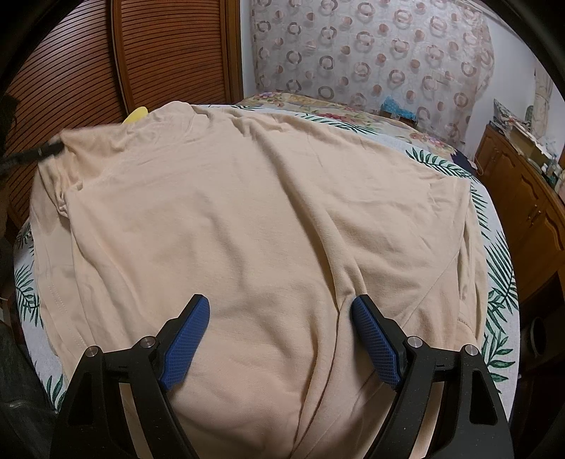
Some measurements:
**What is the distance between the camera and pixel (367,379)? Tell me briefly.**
Estimated at 8.4 cm.

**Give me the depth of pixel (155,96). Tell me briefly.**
About 72.1 cm.

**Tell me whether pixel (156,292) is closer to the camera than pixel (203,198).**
yes

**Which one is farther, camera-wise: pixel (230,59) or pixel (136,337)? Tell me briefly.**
Pixel (230,59) is further away.

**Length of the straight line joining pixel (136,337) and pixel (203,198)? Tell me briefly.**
I get 10.6 cm.

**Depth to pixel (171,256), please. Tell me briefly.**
Around 12.9 cm.

